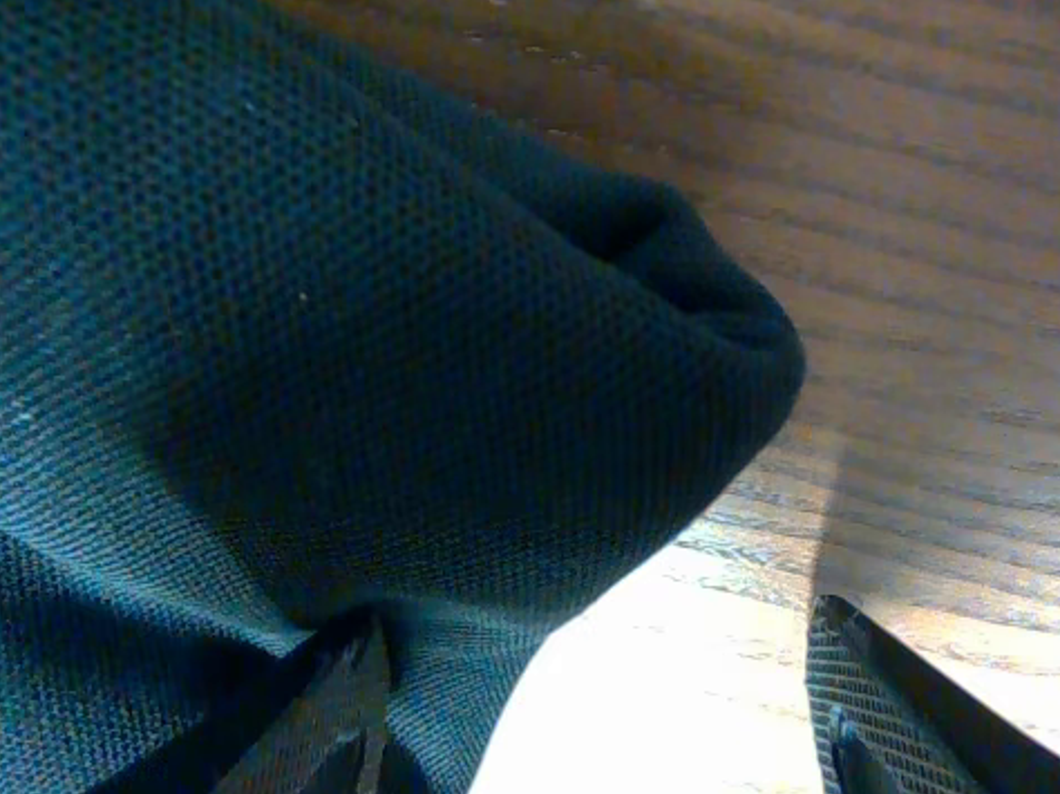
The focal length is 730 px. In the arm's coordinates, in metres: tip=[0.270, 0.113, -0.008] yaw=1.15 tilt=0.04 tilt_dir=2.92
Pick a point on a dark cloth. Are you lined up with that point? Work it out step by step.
Dark cloth: at (332, 361)
Spot straight below the gripper: (589, 619)
Gap right in the picture ~ -0.025 m
Gap up in the picture ~ 0.044 m
Picture right, in the arm's axes = (cos(yaw), sin(yaw)) = (cos(1.15), sin(1.15)) = (0.408, 0.913)
Picture up, in the arm's axes = (-sin(yaw), cos(yaw)) = (-0.913, 0.408)
Move = gap right * picture right + gap up * picture up = -0.025 * (0.408, 0.913) + 0.044 * (-0.913, 0.408) = (-0.050, -0.005) m
Goal = tip + move = (0.270, 0.113) + (-0.050, -0.005) = (0.220, 0.108) m
Length of the move = sqrt((-0.050)**2 + (-0.005)**2) = 0.050 m
Lined up (within 0.02 m)? 0.050 >= 0.02, so no
